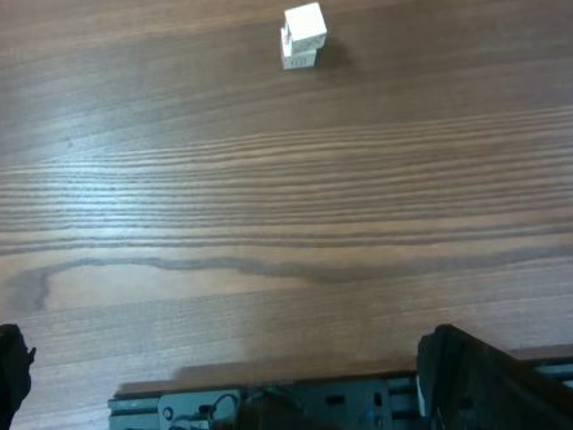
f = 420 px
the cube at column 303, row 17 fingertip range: 33.4 centimeters
